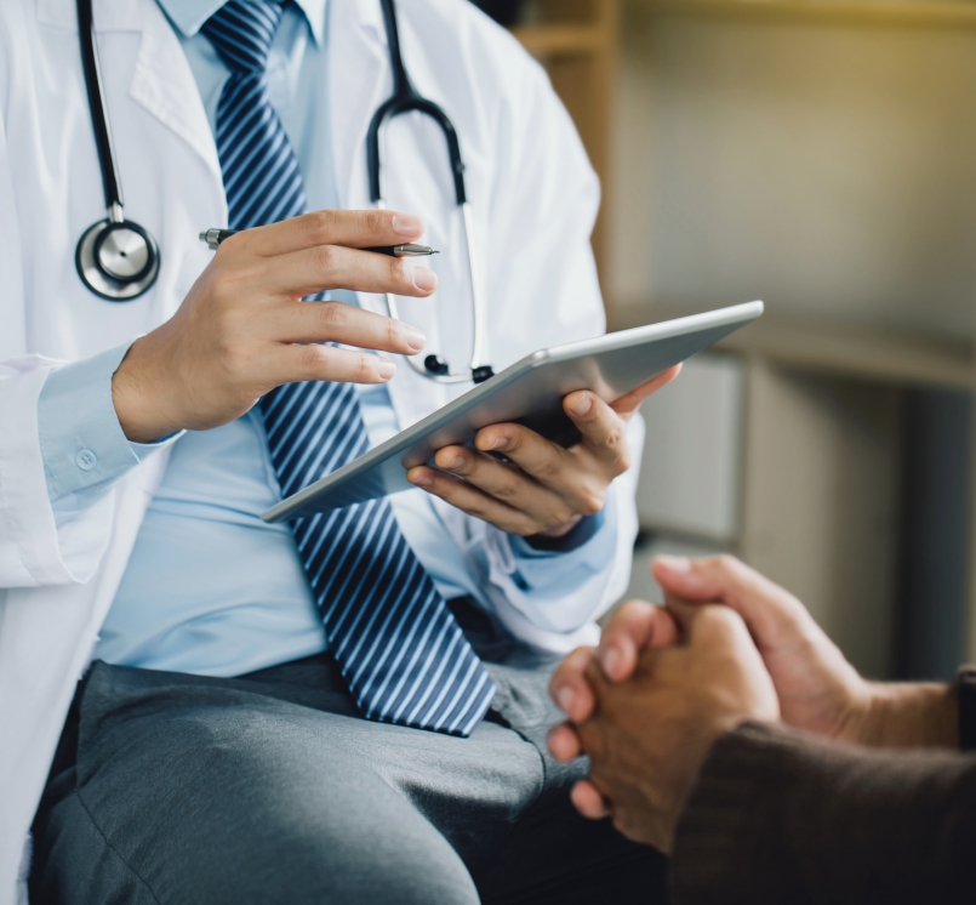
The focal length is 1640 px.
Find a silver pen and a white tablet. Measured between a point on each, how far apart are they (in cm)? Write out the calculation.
Silver pen: at (380, 250), depth ~ 83.4 cm
White tablet: at (520, 404), depth ~ 82.7 cm
Offset across the image ~ 10.6 cm
Depth offset = 83.4 - 82.7 = 0.7 cm
Total distance = sqrt(offset across the image**2 + depth offset**2) = sqrt(10.6**2 + 0.7**2) = 10.6 cm
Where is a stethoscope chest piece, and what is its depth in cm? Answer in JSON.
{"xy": [116, 260], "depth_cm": 94.3}
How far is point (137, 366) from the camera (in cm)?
85.9
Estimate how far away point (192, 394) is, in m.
0.840
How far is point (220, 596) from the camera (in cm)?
94.8
